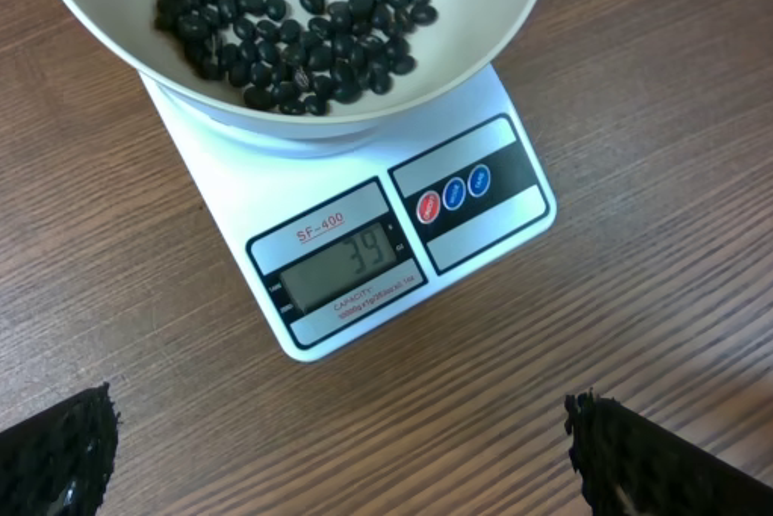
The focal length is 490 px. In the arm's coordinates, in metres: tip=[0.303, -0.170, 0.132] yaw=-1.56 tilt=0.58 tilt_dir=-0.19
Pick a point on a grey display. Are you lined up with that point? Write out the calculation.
Grey display: at (359, 258)
Spot straight below the gripper: (316, 351)
Gap right in the picture ~ 0.019 m
Gap up in the picture ~ 0.042 m
Picture right, in the arm's axes = (cos(yaw), sin(yaw)) = (cos(-1.56), sin(-1.56)) = (0.011, -1.000)
Picture up, in the arm's axes = (-sin(yaw), cos(yaw)) = (1.000, 0.011)
Move = gap right * picture right + gap up * picture up = 0.019 * (0.011, -1.000) + 0.042 * (1.000, 0.011) = (0.042, -0.019) m
Goal = tip + move = (0.303, -0.170) + (0.042, -0.019) = (0.345, -0.189) m
Length of the move = sqrt(0.042**2 + (-0.019)**2) = 0.046 m
Lined up (within 0.02 m)? 0.046 >= 0.02, so no
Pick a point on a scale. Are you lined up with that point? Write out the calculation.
Scale: at (359, 227)
Spot straight below the gripper: (316, 351)
Gap right in the picture ~ 0.019 m
Gap up in the picture ~ 0.056 m
Picture right, in the arm's axes = (cos(yaw), sin(yaw)) = (cos(-1.56), sin(-1.56)) = (0.011, -1.000)
Picture up, in the arm's axes = (-sin(yaw), cos(yaw)) = (1.000, 0.011)
Move = gap right * picture right + gap up * picture up = 0.019 * (0.011, -1.000) + 0.056 * (1.000, 0.011) = (0.056, -0.018) m
Goal = tip + move = (0.303, -0.170) + (0.056, -0.018) = (0.359, -0.188) m
Length of the move = sqrt(0.056**2 + (-0.018)**2) = 0.059 m
Lined up (within 0.02 m)? 0.059 >= 0.02, so no
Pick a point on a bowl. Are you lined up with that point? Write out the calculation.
Bowl: at (483, 0)
Spot straight below the gripper: (316, 351)
Gap right in the picture ~ 0.058 m
Gap up in the picture ~ 0.135 m
Picture right, in the arm's axes = (cos(yaw), sin(yaw)) = (cos(-1.56), sin(-1.56)) = (0.011, -1.000)
Picture up, in the arm's axes = (-sin(yaw), cos(yaw)) = (1.000, 0.011)
Move = gap right * picture right + gap up * picture up = 0.058 * (0.011, -1.000) + 0.135 * (1.000, 0.011) = (0.136, -0.057) m
Goal = tip + move = (0.303, -0.170) + (0.136, -0.057) = (0.439, -0.227) m
Length of the move = sqrt(0.136**2 + (-0.057)**2) = 0.147 m
Lined up (within 0.02 m)? 0.147 >= 0.02, so no
